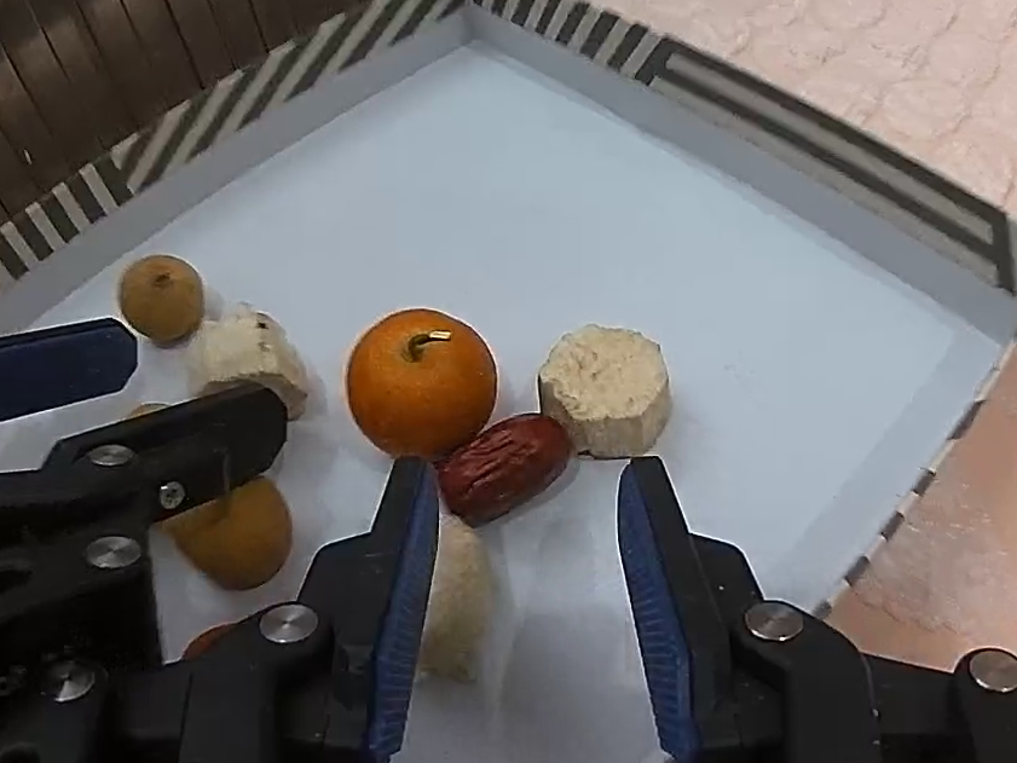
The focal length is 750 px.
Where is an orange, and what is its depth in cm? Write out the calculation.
Pixel: (419, 370)
Edges: (346, 383), (496, 383)
Apparent span = 496 - 346 = 150 px
Real span ≈ 3.1 cm
Depth = focal length × real span / apparent span = 750 × 3.1 / 150 = 15.5 cm
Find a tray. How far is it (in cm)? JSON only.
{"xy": [479, 146], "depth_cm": 23.6}
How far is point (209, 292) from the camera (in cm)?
21.1
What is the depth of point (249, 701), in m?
0.06
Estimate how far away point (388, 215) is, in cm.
22.1
